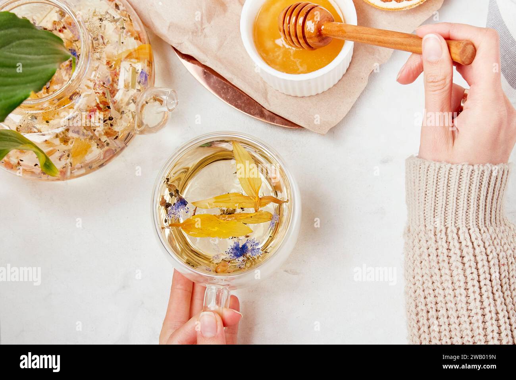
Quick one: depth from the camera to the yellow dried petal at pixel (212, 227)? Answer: Its depth is about 44.9 centimeters.
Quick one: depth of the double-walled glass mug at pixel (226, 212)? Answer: Its depth is about 45.8 centimeters.
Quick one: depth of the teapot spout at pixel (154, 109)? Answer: Its depth is about 47.1 centimeters.
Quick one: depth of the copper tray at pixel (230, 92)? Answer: Its depth is about 50.8 centimeters.
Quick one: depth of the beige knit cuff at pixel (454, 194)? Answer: Its depth is about 43.6 centimeters.
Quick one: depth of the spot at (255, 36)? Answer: Its depth is about 49.2 centimeters.
